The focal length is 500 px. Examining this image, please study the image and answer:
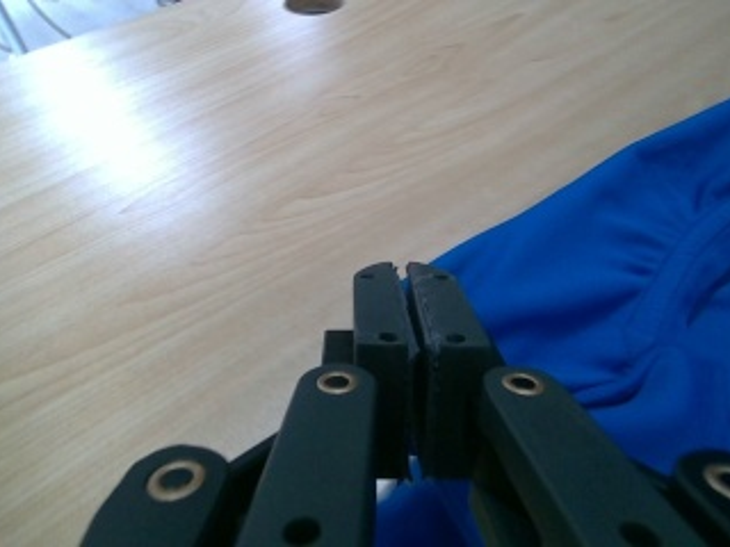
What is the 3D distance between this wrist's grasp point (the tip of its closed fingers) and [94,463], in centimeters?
12.5

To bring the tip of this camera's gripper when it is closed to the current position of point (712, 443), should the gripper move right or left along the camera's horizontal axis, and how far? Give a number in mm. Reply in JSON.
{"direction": "right", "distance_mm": 108}

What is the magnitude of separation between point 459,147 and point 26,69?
304 millimetres

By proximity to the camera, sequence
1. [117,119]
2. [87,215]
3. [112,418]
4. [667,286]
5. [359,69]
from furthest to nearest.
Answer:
[359,69] → [117,119] → [87,215] → [667,286] → [112,418]

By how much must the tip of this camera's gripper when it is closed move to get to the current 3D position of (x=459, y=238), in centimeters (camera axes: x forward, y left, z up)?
(11.5, -3.5, 2.3)

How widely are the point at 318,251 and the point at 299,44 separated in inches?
8.03

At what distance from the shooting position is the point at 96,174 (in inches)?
10.27

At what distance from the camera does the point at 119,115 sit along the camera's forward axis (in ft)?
0.979

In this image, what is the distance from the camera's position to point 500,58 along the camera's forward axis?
0.335 metres

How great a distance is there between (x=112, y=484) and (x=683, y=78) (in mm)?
380

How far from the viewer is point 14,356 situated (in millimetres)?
190

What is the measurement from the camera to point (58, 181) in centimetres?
25.8

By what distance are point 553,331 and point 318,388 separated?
145mm

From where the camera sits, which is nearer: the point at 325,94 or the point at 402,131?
the point at 402,131

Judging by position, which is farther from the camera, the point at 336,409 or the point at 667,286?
the point at 667,286

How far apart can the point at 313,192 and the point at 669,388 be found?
173mm

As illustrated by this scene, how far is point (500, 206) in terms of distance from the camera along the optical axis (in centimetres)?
24.1

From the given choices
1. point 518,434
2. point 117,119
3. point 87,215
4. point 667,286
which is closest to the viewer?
point 518,434

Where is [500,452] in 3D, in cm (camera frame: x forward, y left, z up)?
(6.6, -1.8, -2.4)

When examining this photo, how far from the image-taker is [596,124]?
0.285 m

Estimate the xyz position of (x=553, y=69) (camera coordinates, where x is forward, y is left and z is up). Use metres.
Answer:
(0.325, -0.124, 0.134)

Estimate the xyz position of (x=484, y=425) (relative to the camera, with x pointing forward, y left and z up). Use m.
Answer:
(0.072, -0.017, -0.022)

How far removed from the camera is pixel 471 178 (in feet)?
0.834

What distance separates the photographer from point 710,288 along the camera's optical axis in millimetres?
208

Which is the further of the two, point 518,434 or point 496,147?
point 496,147

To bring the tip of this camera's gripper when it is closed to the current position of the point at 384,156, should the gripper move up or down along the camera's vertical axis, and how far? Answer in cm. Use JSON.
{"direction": "up", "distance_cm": 7.0}

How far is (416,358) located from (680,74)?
1.109 ft
